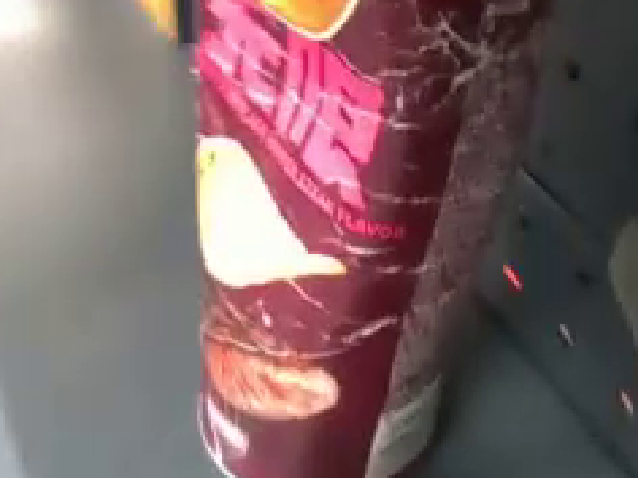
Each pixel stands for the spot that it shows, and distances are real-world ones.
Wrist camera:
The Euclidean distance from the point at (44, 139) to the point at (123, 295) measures 9.5cm.
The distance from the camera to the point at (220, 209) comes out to 17.7cm.
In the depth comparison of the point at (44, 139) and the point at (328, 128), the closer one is the point at (328, 128).
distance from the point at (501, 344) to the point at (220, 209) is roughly 13.6cm
